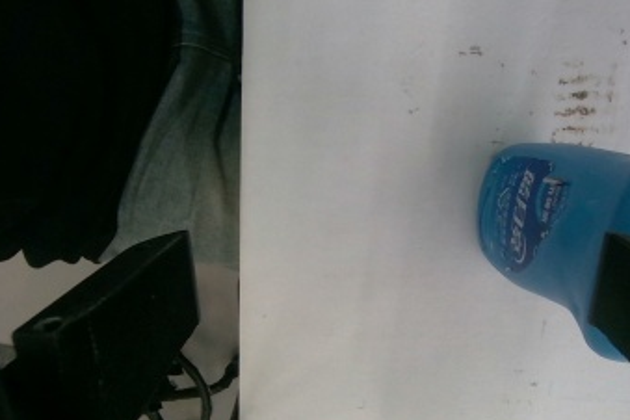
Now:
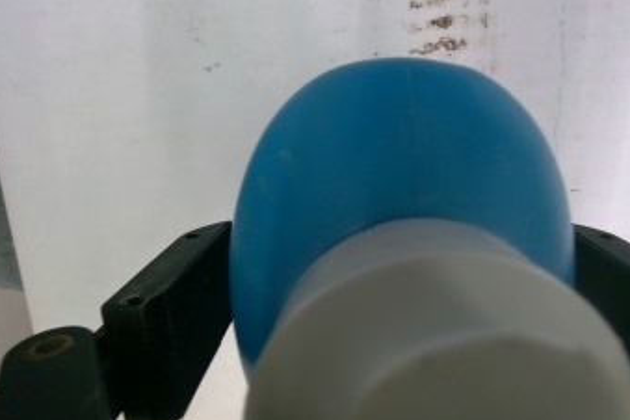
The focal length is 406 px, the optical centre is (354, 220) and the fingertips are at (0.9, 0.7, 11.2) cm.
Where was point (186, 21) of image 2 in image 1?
[400, 78]
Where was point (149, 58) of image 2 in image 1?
[369, 100]
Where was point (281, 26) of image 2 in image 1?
[467, 88]
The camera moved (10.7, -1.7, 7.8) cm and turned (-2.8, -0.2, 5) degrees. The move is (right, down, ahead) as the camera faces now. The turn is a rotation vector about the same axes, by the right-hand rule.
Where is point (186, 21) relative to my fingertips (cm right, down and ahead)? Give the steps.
In image 1: (400, 78)
Lens distortion: small
Without the rotation = (400, 78) rotated by (2.8, 0.2, -5) degrees = (389, 52)
Parallax in x = 389 − 186 = 203 px
Pixels from centre = 389 − 354 = 35 px
Depth = (focal length × move right − pixels from centre × move ahead) ÷ parallax = (406 × 10.7 − 35 × 7.8) ÷ 203 = (4344.2 − 273) ÷ 203 = 4071.2 ÷ 203 = 20.1 cm
Right of the camera = (x − centre x) × depth ÷ focal length = (186 − 354) × 20.1 ÷ 406 = -8.3 cm
Down from the camera = (y − centre y) × depth ÷ focal length = (21 − 220) × 20.1 ÷ 406 = -9.9 cm
From the fingertips = (right, down, depth) − fingertips = (-8.3, -9.9, 20.1) − (0.9, 0.7, 11.2) = (-9.2, -10.6, 8.9) cm
Between the fingers? no
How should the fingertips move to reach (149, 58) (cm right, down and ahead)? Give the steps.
In image 1: (369, 100)
Lens distortion: small
Without the rotation = (369, 100) rotated by (2.8, 0.2, -5) degrees = (359, 77)
Parallax in x = 359 − 149 = 210 px
Pixels from centre = 359 − 354 = 5 px
Depth = (focal length × move right − pixels from centre × move ahead) ÷ parallax = (406 × 10.7 − 5 × 7.8) ÷ 210 = (4344.2 − 39) ÷ 210 = 4305.2 ÷ 210 = 20.5 cm
Right of the camera ≈ -10.5 cm
Down from the camera ≈ -8.3 cm
From the fingertips = (right, down, depth) − fingertips = (-10.5, -8.3, 20.5) − (0.9, 0.7, 11.2) = (-11.4, -9.0, 9.3) cm
Between the fingers? no
